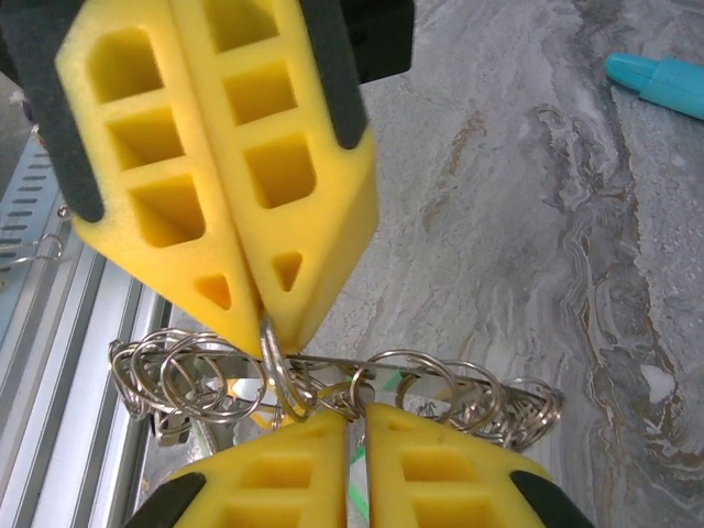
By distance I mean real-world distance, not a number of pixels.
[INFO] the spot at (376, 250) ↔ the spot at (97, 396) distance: 19.1 centimetres.
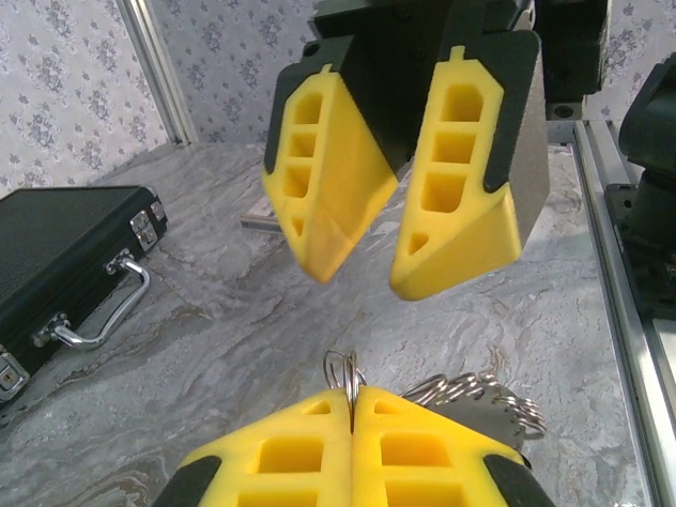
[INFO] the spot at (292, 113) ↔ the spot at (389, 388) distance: 22.0 centimetres.
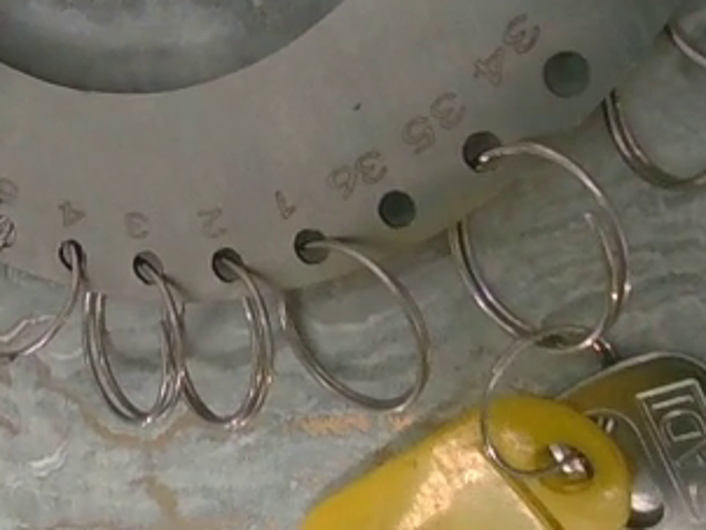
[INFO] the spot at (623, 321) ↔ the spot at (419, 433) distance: 2.9 centimetres.
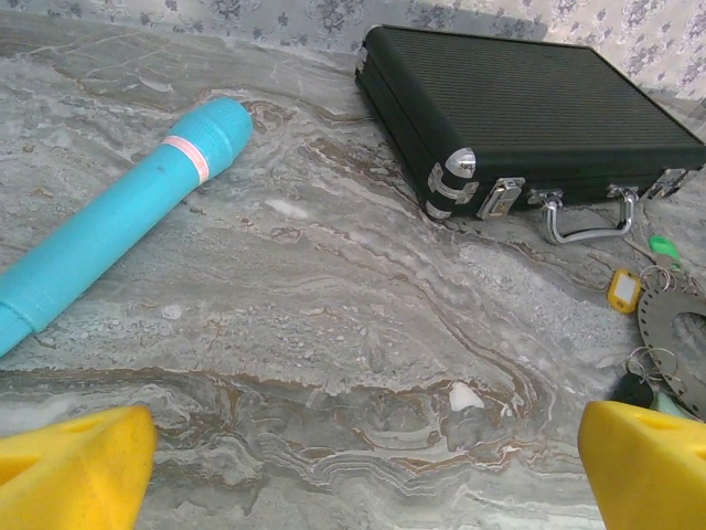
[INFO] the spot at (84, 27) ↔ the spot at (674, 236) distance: 60.7 centimetres.
